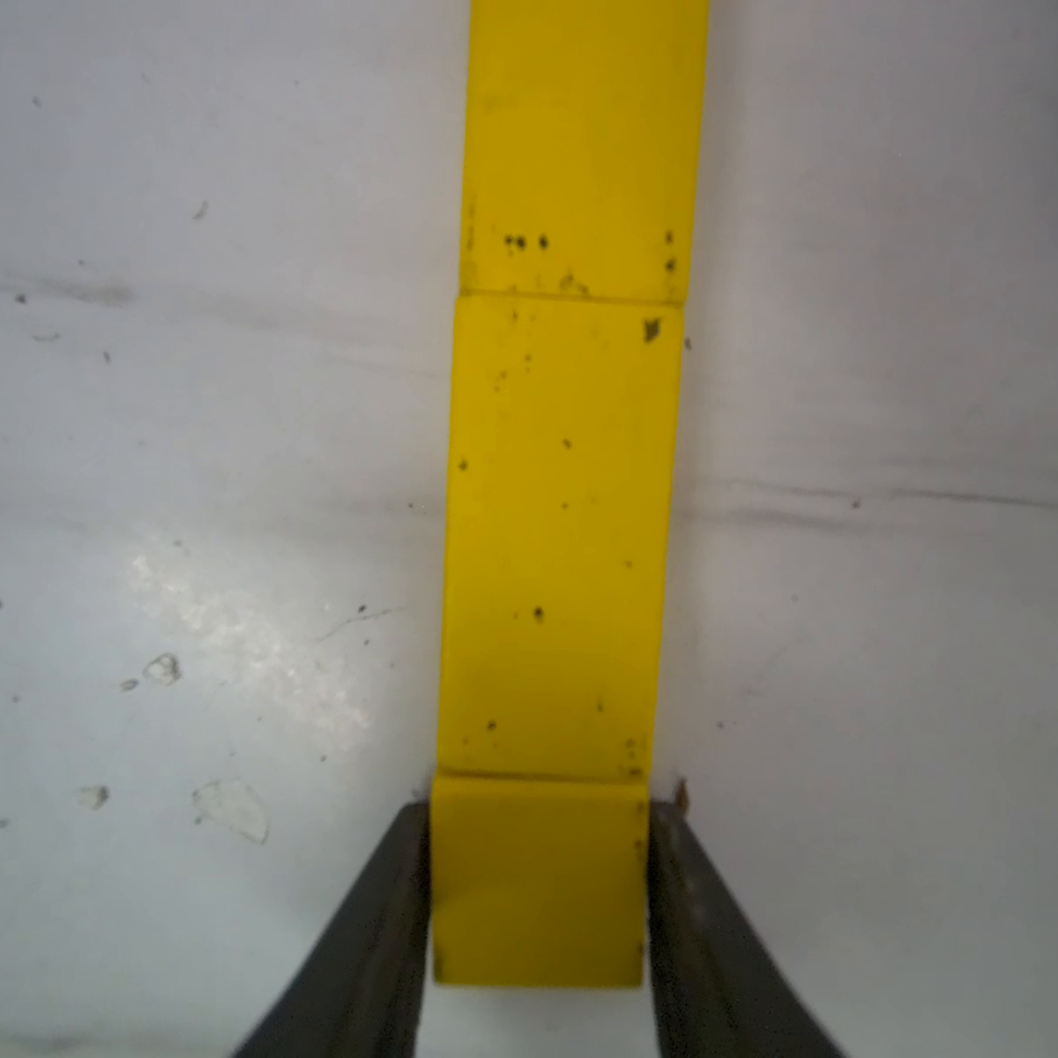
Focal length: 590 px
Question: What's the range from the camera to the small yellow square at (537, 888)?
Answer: Around 83 mm.

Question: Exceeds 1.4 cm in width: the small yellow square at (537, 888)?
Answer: Yes.

